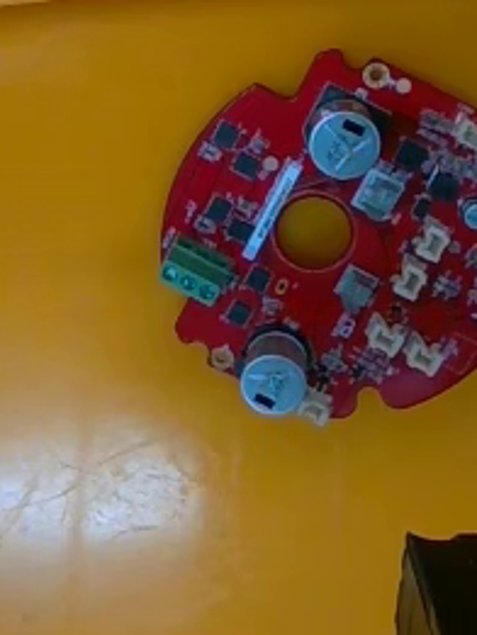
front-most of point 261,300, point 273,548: point 261,300
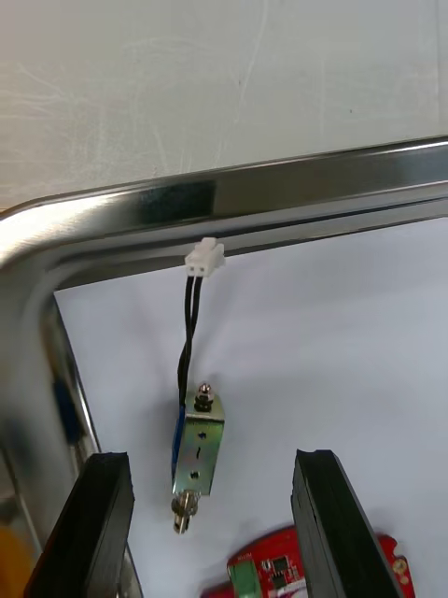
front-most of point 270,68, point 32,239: point 32,239
